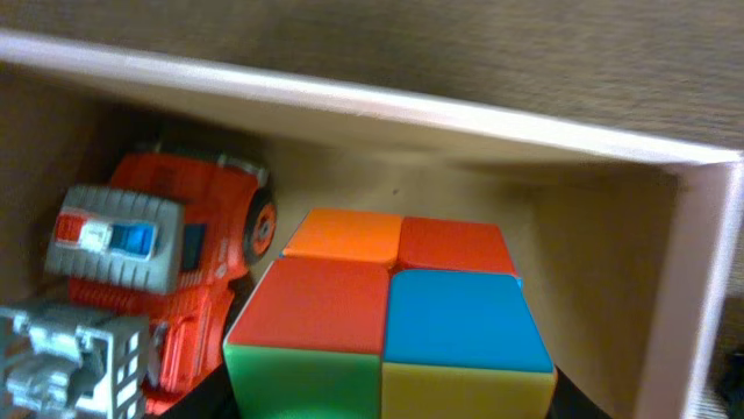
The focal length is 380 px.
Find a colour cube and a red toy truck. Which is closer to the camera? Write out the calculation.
Colour cube: pixel (384, 331), depth ≈ 6.6 cm
Red toy truck: pixel (161, 236), depth ≈ 11.7 cm
Comparison: 6.6 < 11.7
Closer to the camera: colour cube
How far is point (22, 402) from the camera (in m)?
0.106
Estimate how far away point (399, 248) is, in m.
0.088
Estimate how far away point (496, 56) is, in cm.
17.6
